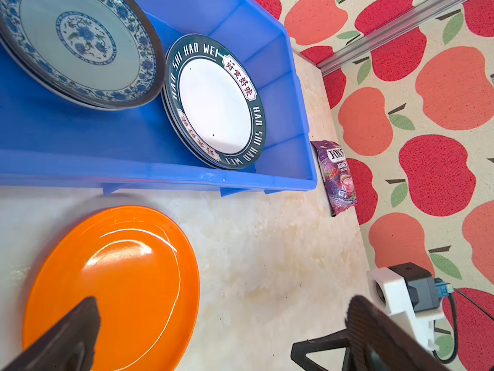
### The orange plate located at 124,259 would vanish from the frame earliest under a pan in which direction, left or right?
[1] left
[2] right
2

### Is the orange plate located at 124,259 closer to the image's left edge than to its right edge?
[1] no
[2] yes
2

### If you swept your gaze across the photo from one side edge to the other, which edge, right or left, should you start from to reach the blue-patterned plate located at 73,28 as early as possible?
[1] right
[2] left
2

